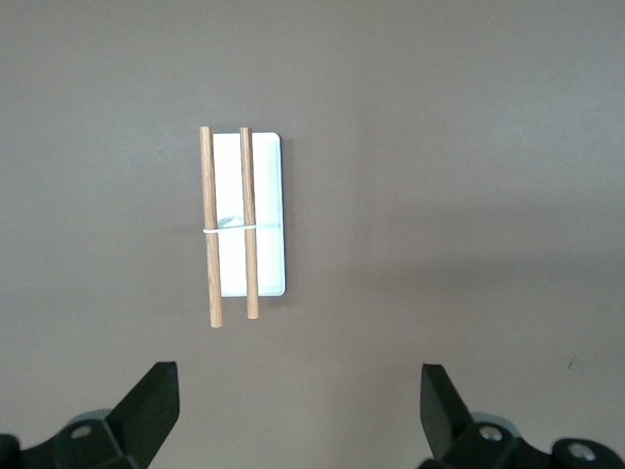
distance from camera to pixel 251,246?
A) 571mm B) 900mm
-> A
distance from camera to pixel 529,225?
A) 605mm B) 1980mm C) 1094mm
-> A
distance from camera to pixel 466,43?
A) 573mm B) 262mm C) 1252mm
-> A
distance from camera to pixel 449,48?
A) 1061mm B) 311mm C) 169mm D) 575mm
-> D
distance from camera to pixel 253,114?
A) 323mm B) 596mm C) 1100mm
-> B
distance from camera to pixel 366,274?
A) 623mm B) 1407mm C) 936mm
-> A
